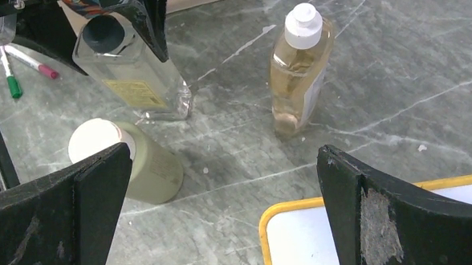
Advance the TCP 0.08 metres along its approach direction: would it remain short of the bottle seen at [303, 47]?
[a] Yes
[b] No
a
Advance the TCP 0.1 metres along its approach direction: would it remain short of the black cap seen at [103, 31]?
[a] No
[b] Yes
b
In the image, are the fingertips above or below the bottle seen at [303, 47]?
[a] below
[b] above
a
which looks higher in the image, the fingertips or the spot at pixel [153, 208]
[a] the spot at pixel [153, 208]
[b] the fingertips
b
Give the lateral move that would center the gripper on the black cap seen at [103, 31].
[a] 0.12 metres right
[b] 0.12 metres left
b
